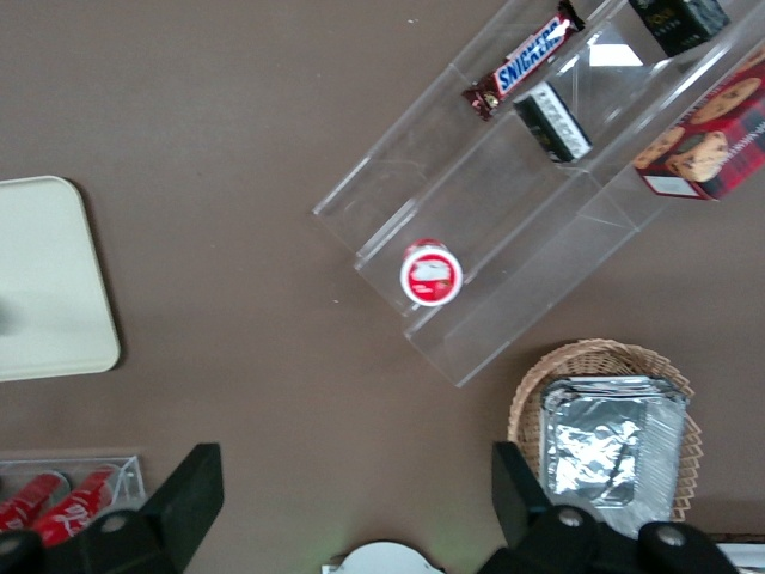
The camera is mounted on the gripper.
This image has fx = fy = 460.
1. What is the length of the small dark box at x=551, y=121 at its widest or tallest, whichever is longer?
It's about 3.0 in long.
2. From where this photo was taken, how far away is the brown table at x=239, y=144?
It's 22.2 in away.
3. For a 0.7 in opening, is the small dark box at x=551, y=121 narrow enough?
No
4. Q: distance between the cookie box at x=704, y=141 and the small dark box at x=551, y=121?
Estimated: 4.9 in.
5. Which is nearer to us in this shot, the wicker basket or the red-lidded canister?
The red-lidded canister is nearer the lens.
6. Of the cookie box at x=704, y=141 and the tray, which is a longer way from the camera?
The tray, it's more distant.
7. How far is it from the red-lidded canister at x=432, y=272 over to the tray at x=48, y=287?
Estimated: 21.0 in.
